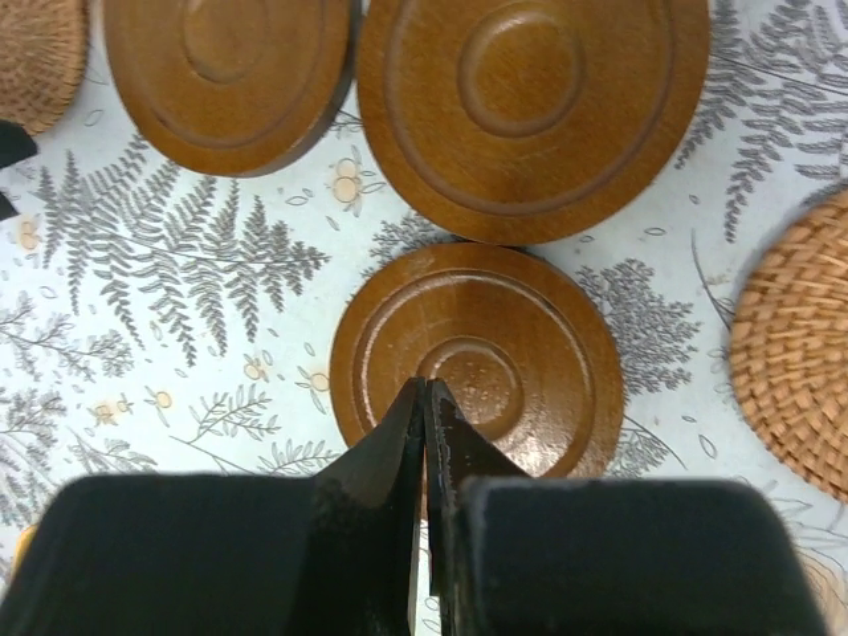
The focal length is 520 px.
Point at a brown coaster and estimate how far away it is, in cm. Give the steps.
Position in the image: (484, 318)
Edges: (337, 331), (622, 378)
Apparent size = √((622 − 337)² + (378 − 331)²) = 289 px
True size ≈ 10.5 cm
Depth = focal length × true size / apparent size = 520 × 10.5 / 289 = 18.9 cm
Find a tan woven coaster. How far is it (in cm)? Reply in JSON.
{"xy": [790, 325], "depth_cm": 15.6}
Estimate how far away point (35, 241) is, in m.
0.254
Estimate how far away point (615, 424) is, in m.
0.175
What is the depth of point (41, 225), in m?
0.251
